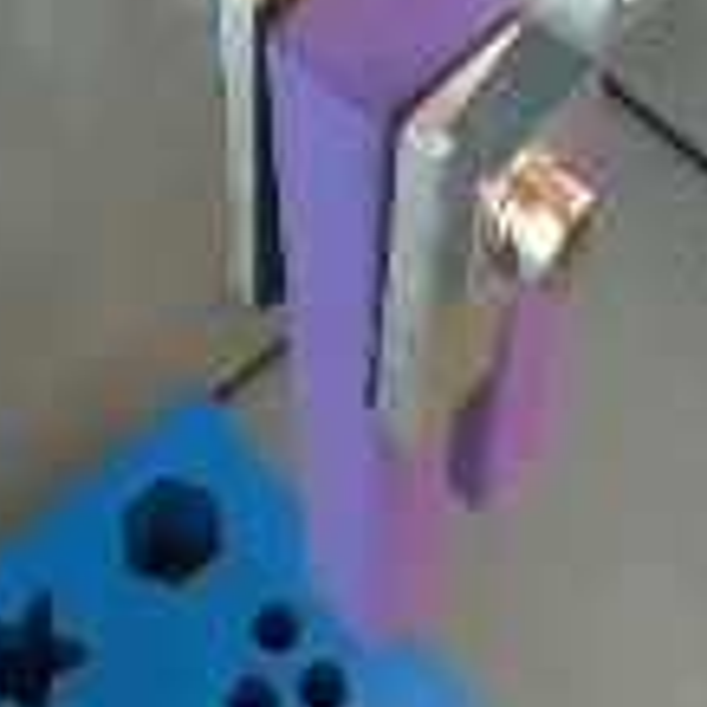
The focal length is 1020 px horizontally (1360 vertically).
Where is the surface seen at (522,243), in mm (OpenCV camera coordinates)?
(18, -9, 115)

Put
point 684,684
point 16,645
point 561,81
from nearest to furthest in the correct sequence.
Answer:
point 561,81 < point 16,645 < point 684,684

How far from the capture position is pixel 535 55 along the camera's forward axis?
0.378 ft

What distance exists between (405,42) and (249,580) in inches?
11.20

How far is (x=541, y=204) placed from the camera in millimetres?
114

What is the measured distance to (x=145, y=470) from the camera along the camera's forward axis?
0.419m

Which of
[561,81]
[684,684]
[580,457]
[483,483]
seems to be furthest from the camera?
[580,457]

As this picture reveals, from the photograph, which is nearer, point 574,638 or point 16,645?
point 16,645

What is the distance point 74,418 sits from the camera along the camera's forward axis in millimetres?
463

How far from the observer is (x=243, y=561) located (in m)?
0.398

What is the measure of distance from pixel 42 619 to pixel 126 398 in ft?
0.358

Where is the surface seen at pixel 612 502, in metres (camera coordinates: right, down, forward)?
(0.124, 0.054, 0.490)

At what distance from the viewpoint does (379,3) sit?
13.4cm

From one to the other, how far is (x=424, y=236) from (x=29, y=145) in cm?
36.8

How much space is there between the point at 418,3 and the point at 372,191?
20mm

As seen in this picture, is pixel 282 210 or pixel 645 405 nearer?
pixel 282 210

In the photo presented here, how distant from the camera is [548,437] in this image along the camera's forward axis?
0.509 meters

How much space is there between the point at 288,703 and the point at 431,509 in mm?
204

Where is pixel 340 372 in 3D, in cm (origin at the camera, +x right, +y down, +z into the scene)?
(-0.2, 0.2, 15.3)

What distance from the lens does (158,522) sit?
42.8cm

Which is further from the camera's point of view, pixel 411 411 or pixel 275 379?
pixel 275 379

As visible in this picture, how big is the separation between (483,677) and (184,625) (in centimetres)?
13.5

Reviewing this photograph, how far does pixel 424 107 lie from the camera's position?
0.124 meters
